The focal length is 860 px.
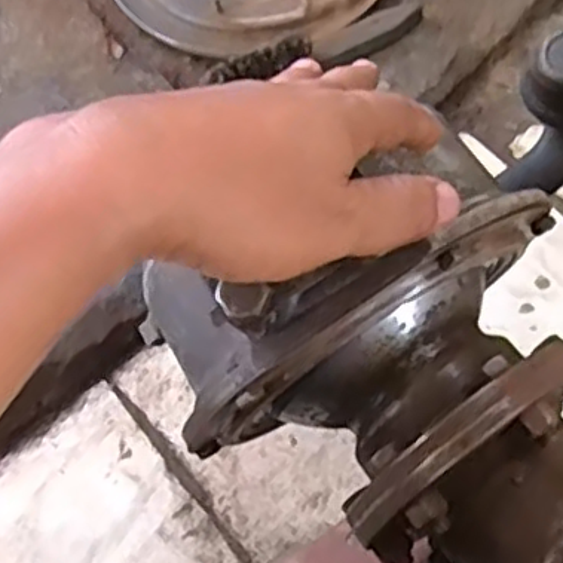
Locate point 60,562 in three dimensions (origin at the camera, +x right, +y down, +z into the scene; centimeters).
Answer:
(-16.2, 20.5, 64.6)

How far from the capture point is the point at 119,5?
0.84 m

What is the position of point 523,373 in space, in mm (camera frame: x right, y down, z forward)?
(94, 36, 336)

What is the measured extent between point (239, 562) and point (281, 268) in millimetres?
439

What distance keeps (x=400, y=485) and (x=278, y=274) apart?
115 millimetres

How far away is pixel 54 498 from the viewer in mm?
667

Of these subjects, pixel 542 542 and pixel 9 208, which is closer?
pixel 9 208

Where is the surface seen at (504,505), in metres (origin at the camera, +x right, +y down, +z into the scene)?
(0.087, 0.087, 0.339)

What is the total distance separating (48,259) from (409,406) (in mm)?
184

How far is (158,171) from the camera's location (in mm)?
229

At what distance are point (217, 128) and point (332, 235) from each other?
52 mm

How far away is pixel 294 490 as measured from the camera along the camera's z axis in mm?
672

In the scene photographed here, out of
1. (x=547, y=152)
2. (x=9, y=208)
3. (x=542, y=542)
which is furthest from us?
(x=547, y=152)

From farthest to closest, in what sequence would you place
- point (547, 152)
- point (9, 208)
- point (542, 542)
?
point (547, 152) > point (542, 542) > point (9, 208)

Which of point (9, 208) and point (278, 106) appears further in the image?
point (278, 106)

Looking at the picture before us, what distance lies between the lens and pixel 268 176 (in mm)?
247

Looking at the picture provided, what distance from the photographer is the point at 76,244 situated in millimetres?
224

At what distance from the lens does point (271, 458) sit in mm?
681

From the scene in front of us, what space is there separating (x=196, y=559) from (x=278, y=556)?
0.198ft

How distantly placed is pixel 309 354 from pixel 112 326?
15.81 inches

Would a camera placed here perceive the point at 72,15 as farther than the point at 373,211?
Yes

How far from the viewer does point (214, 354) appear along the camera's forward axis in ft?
1.19

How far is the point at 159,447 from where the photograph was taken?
687mm
